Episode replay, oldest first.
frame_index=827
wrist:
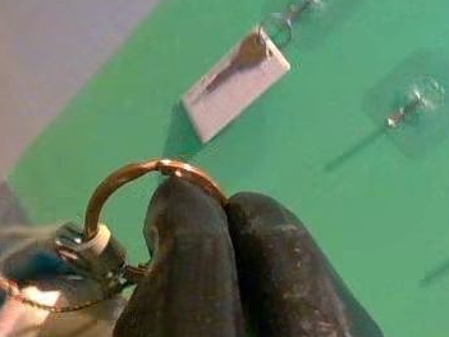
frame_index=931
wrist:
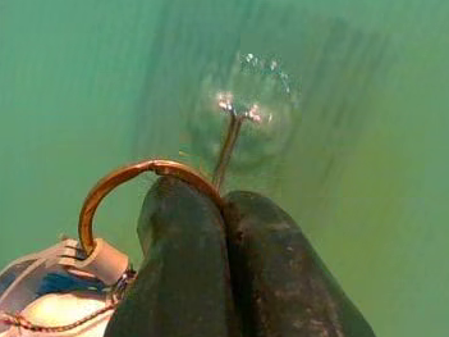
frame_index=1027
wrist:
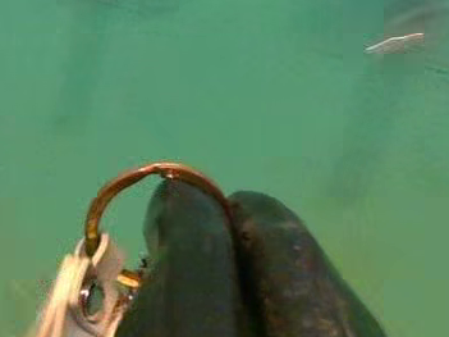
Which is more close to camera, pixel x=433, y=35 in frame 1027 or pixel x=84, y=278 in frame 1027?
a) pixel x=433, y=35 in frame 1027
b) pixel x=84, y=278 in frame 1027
b
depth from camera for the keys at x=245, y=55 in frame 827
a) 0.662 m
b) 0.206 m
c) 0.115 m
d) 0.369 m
d
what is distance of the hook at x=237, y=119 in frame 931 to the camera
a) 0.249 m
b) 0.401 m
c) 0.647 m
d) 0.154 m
d
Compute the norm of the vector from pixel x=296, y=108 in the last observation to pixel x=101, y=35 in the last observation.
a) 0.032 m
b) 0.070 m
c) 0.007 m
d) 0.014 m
b
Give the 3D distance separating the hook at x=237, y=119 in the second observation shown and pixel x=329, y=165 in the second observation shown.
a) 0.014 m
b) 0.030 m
b
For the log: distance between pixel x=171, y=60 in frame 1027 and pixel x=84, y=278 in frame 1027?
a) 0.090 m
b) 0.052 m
a
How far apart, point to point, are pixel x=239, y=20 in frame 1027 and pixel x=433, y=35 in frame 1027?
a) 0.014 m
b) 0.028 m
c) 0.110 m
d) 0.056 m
d
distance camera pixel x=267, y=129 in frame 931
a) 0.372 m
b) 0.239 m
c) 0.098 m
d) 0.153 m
d
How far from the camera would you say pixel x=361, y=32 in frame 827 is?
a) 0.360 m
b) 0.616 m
a
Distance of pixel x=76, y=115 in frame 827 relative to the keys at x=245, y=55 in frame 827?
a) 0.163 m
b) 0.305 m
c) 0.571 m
a
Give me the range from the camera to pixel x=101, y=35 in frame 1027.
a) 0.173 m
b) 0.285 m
a
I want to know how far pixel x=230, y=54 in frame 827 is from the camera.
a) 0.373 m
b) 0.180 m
a
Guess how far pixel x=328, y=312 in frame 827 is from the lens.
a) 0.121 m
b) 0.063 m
b
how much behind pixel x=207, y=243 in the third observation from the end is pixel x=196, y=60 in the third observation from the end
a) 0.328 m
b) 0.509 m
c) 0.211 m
a
